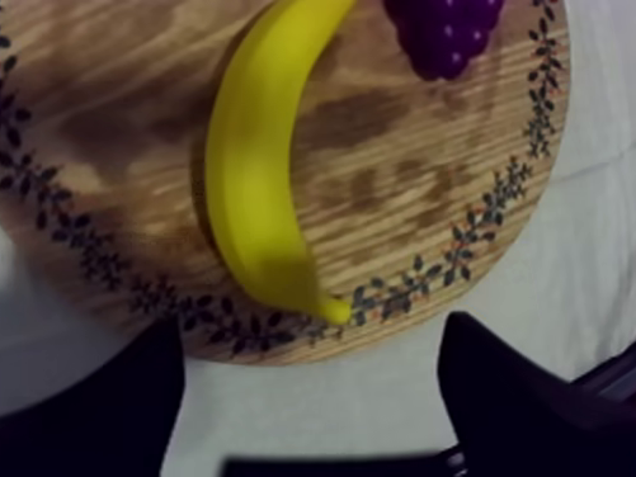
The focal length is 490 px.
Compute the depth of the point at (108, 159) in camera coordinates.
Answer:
20.4 centimeters.
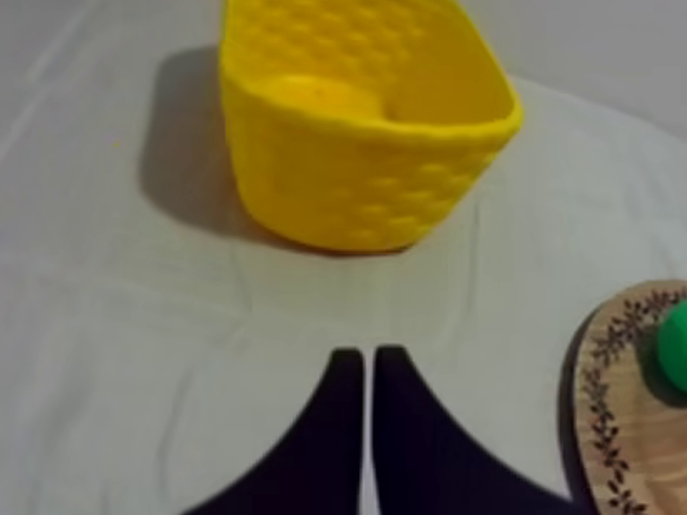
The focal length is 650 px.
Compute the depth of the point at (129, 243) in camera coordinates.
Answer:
40.0 centimeters.
